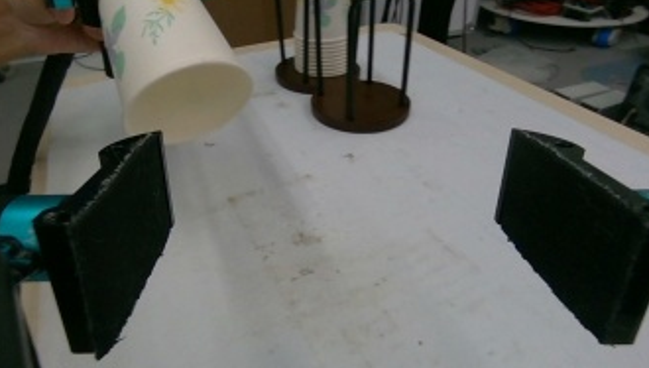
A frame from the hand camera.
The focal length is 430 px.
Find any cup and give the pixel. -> (168, 52)
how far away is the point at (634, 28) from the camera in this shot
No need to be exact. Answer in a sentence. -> The depth is 263 centimetres.
